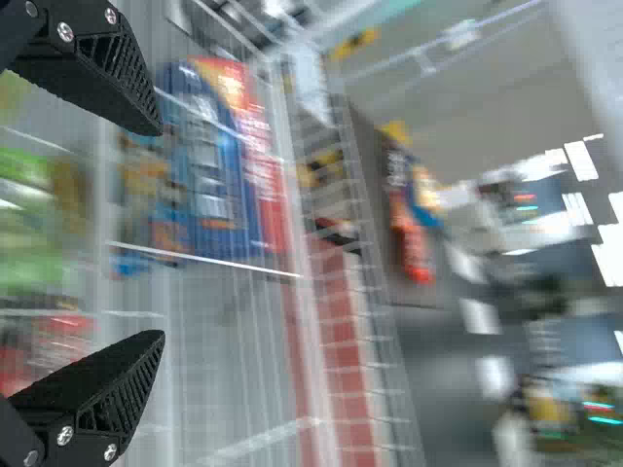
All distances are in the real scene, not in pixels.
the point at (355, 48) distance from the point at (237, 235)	1.88 metres
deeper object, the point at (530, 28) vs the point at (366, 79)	the point at (366, 79)
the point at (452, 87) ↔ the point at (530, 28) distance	0.34 metres
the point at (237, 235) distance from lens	0.47 metres
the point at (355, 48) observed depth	2.03 metres
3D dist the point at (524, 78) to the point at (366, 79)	0.67 metres
